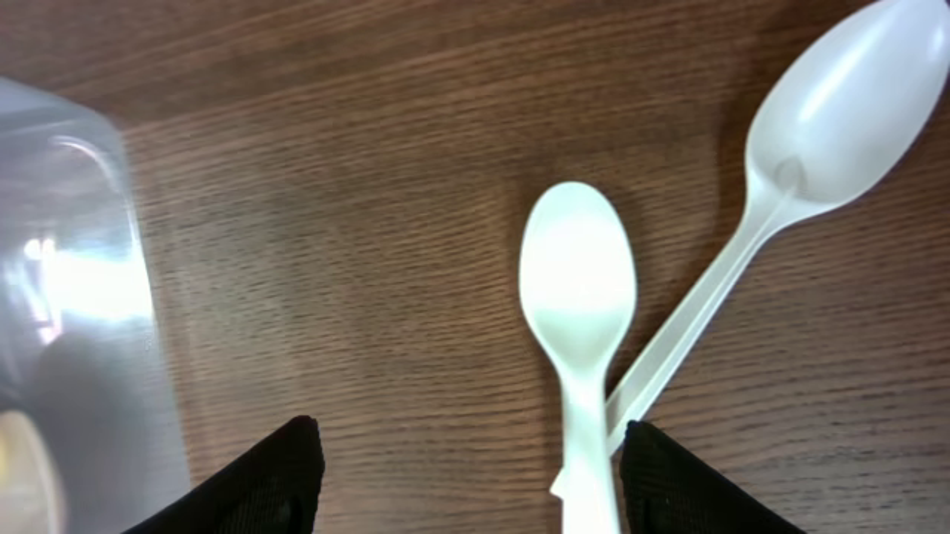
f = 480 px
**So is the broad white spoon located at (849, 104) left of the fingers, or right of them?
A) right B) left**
A

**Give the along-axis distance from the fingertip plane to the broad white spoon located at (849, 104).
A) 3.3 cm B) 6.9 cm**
B

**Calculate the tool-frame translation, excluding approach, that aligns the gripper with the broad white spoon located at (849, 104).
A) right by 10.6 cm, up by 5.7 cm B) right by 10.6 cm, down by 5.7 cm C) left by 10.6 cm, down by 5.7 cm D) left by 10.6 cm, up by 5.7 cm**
A

